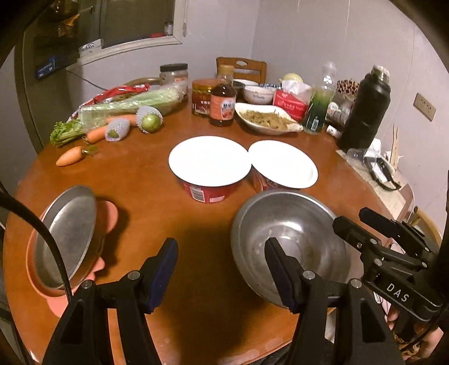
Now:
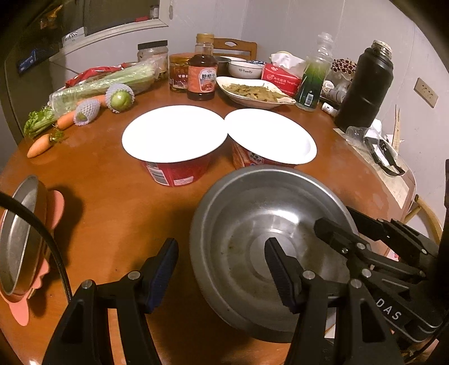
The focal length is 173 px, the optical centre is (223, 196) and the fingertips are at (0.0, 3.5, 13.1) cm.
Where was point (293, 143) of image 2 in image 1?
[299, 169]
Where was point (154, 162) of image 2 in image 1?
[199, 185]
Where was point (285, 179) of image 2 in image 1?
[293, 199]
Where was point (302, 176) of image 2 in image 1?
[306, 197]
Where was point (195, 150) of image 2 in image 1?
[228, 175]
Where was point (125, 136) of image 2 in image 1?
[171, 162]
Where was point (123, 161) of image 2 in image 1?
[161, 179]
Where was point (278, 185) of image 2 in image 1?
[288, 203]
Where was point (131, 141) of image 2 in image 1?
[177, 167]
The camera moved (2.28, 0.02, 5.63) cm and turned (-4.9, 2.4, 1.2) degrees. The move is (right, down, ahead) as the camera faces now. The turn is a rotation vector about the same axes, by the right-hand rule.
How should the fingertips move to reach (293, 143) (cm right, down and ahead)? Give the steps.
Same point in image 1: (299, 169)
Lens distortion: too large to triangulate
Depth by eye ≈ 19.8 cm
Right of the camera ≈ 8.9 cm
Down from the camera ≈ -6.7 cm
Offset = (right, down, depth) - fingertips = (8.9, -6.7, 19.8) - (0.0, 3.5, 13.1) = (8.9, -10.2, 6.7) cm
Between the fingers? no
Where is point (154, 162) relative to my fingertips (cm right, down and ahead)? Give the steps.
Same point in image 1: (199, 185)
Lens distortion: too large to triangulate
Depth by eye ≈ 13.0 cm
Right of the camera ≈ -5.5 cm
Down from the camera ≈ -2.7 cm
Offset = (right, down, depth) - fingertips = (-5.5, -2.7, 13.0) - (0.0, 3.5, 13.1) = (-5.5, -6.2, -0.1) cm
Between the fingers? no
